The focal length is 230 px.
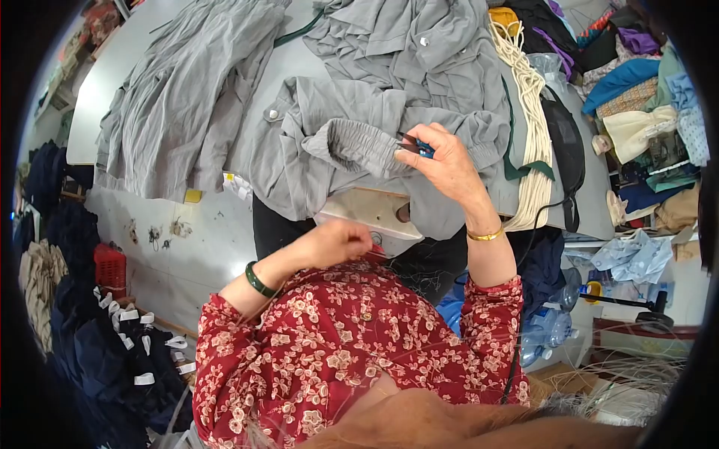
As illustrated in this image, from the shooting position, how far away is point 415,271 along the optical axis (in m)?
0.525

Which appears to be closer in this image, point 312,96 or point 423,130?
point 423,130

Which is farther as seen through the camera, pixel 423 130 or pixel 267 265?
pixel 267 265

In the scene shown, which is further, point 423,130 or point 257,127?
point 257,127

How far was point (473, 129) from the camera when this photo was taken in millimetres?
333

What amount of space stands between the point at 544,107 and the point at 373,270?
0.663 metres

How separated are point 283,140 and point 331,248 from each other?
174 millimetres

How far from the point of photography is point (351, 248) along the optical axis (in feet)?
1.092

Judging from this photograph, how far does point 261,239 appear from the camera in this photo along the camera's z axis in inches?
18.39

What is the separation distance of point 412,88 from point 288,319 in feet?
1.411

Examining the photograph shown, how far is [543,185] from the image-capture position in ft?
1.391

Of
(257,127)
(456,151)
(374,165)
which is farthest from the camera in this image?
(257,127)

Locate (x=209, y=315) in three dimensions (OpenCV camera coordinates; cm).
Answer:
(-22.9, 14.4, 25.8)

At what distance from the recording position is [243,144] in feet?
1.105

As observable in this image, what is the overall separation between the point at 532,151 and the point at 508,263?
1.127 ft

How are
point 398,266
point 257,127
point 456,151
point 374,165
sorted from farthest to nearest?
point 398,266, point 257,127, point 374,165, point 456,151

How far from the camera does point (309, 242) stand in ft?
1.010

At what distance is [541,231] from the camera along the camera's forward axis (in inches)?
31.59

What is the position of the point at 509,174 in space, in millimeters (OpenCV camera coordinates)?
(302, -92, 409)

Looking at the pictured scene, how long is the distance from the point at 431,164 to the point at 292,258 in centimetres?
21.6

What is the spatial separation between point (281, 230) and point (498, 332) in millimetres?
442

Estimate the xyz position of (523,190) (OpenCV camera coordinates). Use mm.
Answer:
(343, -59, 409)

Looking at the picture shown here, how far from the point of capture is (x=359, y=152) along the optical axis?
0.992 feet
